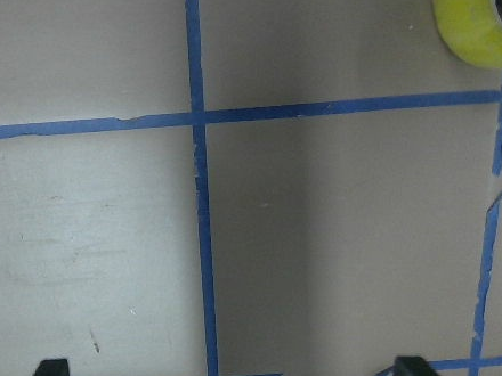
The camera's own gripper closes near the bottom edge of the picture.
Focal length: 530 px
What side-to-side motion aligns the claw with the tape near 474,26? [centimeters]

17.2 to the right

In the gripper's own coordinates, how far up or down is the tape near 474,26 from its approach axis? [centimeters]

13.7 up

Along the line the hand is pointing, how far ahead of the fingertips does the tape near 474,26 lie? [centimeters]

23.5

